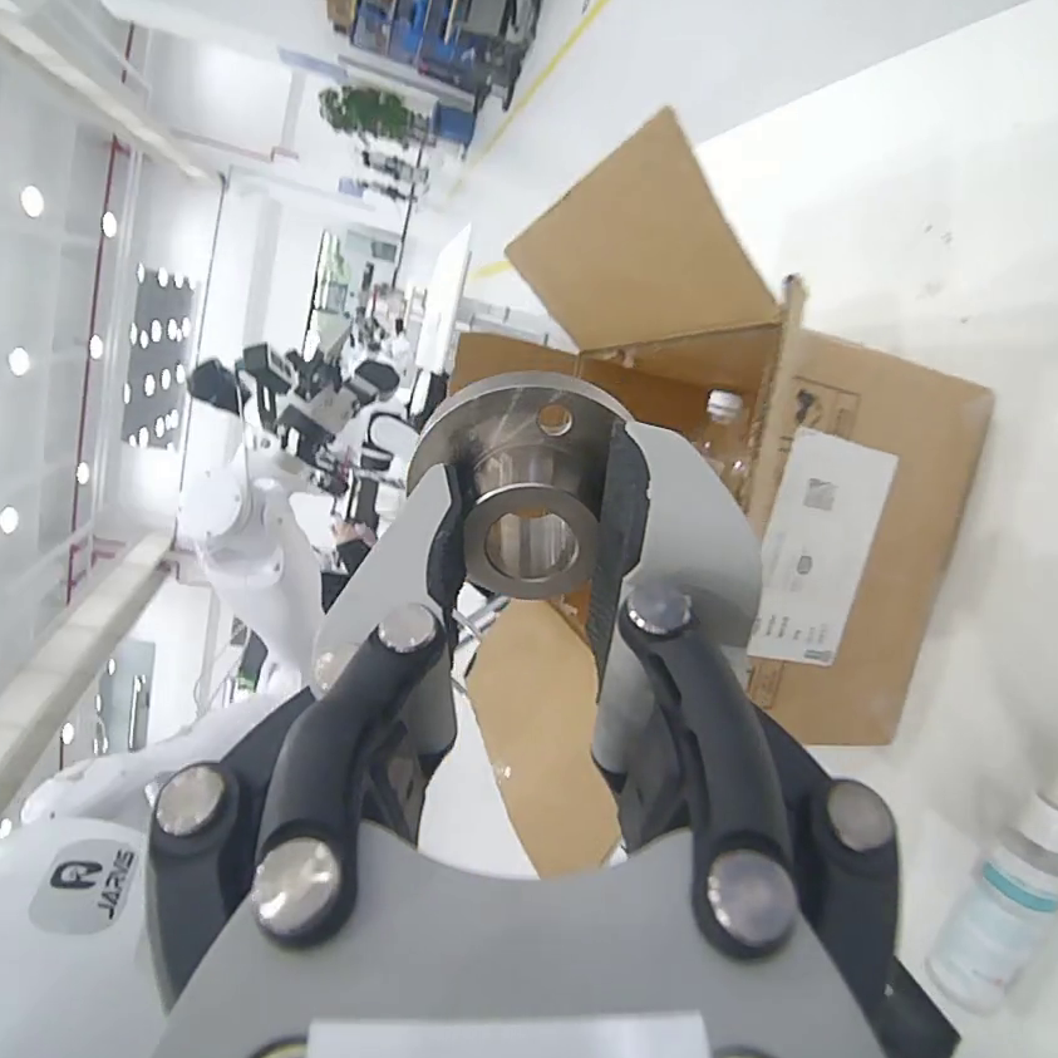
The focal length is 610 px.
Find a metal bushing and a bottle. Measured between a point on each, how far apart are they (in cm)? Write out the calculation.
Metal bushing: at (525, 444), depth ≈ 12.6 cm
Bottle: at (993, 931), depth ≈ 27.0 cm
Offset across the image ≈ 31.2 cm
Depth offset = 27.0 - 12.6 = 14.4 cm
Distance = √(offset across the image² + depth offset²) = √(31.2² + 14.4²) = 34.4 cm
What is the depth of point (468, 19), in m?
4.722
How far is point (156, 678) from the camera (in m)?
6.277
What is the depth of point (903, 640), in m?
0.366
